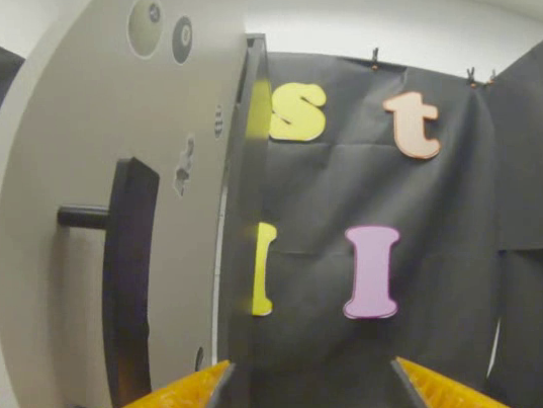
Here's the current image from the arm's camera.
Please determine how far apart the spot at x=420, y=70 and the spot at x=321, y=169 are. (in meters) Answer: In the real scene, the spot at x=420, y=70 and the spot at x=321, y=169 are separated by 0.637 meters, point to point.
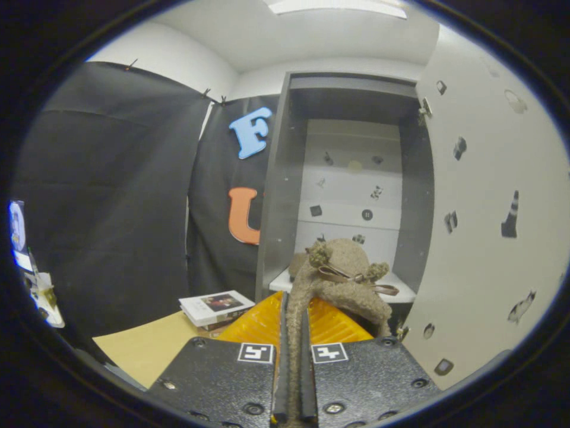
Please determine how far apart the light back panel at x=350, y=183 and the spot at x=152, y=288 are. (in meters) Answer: In the real scene, the light back panel at x=350, y=183 and the spot at x=152, y=288 are separated by 1.122 meters, point to point.
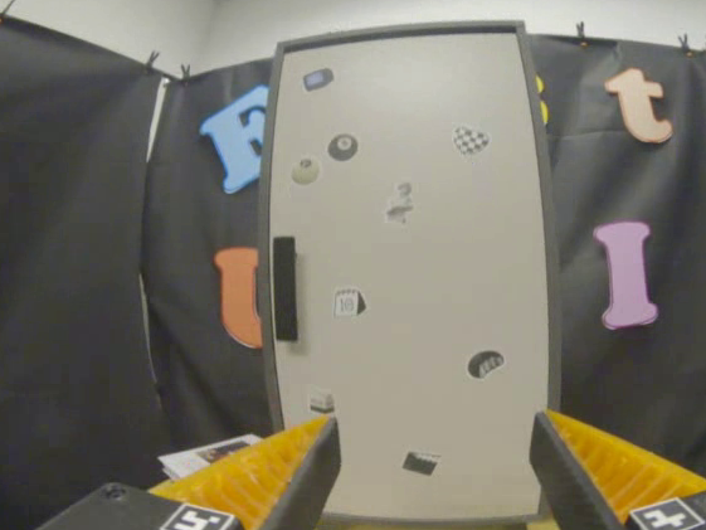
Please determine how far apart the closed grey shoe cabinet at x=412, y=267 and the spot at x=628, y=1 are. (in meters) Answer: In the real scene, the closed grey shoe cabinet at x=412, y=267 and the spot at x=628, y=1 are separated by 2.053 meters, point to point.
